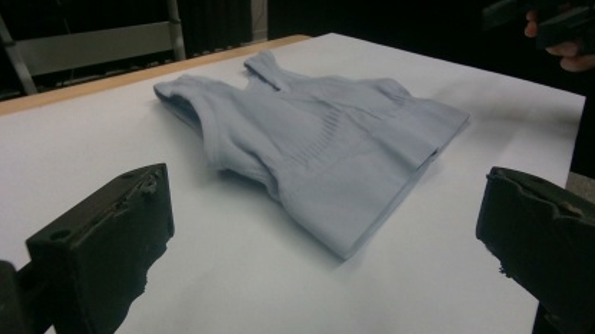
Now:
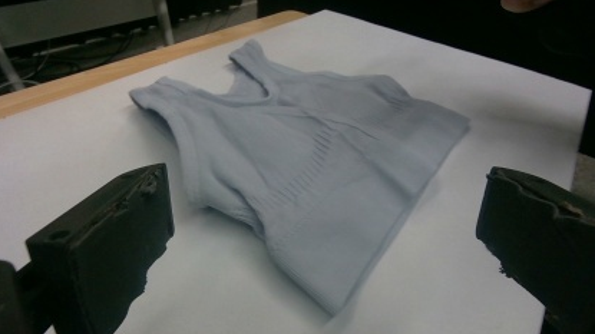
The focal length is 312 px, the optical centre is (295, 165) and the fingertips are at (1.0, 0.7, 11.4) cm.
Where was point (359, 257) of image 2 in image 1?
[366, 214]
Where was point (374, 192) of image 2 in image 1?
[380, 164]
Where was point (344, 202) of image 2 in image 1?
[352, 169]
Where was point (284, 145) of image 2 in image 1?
[296, 122]
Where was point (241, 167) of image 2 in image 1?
[257, 135]
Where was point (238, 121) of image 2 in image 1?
[254, 101]
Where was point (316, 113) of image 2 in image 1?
[325, 98]
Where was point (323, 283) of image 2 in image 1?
[332, 229]
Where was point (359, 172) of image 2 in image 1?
[365, 147]
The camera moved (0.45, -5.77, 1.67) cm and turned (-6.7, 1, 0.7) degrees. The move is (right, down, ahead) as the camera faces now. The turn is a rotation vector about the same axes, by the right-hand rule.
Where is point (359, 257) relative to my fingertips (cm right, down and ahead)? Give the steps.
Same point in image 1: (366, 214)
Lens distortion: small
With the camera's turn undone = (366, 214) rotated by (6.7, -1, -0.7) degrees = (360, 176)
Shift in y = 176 - 257 = -81 px
Pixels from centre = 176 - 165 = 11 px
Depth = (focal length × move down - pixels from centre × move ahead) / shift = (312 × (-5.77) - 11 × 1.67) / (-81) = (-1800.24 - 18.37) / (-81) = -1818.61 / (-81) = 22.5 cm
Right of the camera = (x - centre x) × depth / focal length = (359 - 295) × 22.5 / 312 = 4.6 cm
Down from the camera = (y - centre y) × depth / focal length = (257 - 165) × 22.5 / 312 = 6.6 cm
From the fingertips = (right, down, depth) - fingertips = (4.6, 6.6, 22.5) - (1.0, 0.7, 11.4) = (3.6, 5.9, 11.1) cm
Is that point where the fingertips would close? no
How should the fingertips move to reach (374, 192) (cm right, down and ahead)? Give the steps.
Same point in image 1: (380, 164)
Lens distortion: small
With the camera's turn undone = (380, 164) rotated by (6.7, -1, -0.7) degrees = (375, 126)
Shift in y = 126 - 192 = -66 px
Pixels from centre = 126 - 165 = -39 px
Depth = (focal length × move down - pixels from centre × move ahead) / shift = (312 × (-5.77) - (-39) × 1.67) / (-66) = (-1800.24 - (-65.13)) / (-66) = -1735.11 / (-66) = 26.3 cm
Right of the camera = (x - centre x) × depth / focal length = (374 - 295) × 26.3 / 312 = 6.7 cm
Down from the camera = (y - centre y) × depth / focal length = (192 - 165) × 26.3 / 312 = 2.3 cm
From the fingertips = (right, down, depth) - fingertips = (6.7, 2.3, 26.3) - (1.0, 0.7, 11.4) = (5.7, 1.6, 14.9) cm
Is that point where the fingertips would close? no
